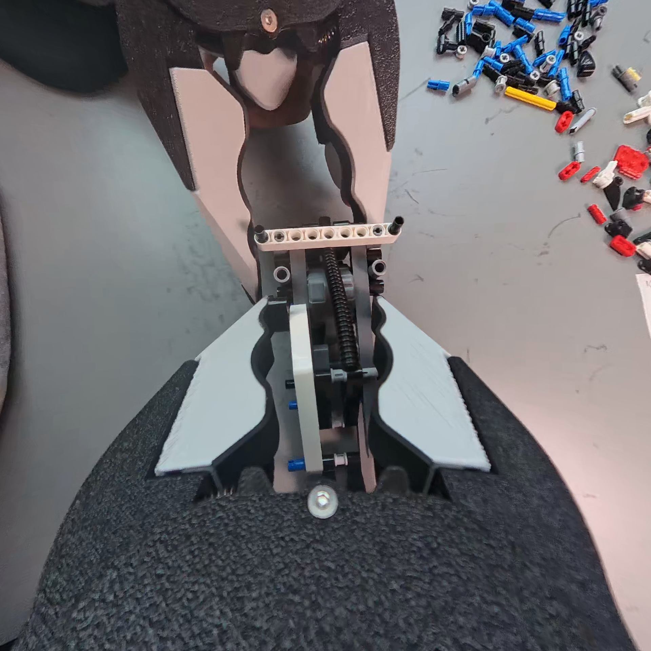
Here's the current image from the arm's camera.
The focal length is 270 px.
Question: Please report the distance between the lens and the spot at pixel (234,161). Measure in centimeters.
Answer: about 11.8 centimeters

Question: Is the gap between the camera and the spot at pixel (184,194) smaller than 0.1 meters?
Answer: no

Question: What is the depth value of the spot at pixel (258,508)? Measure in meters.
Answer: about 0.051 meters

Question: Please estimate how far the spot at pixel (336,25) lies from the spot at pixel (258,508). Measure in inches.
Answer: about 6.5 inches

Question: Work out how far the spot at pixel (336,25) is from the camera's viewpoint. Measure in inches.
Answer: about 4.3 inches

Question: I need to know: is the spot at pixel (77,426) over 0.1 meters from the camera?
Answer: yes

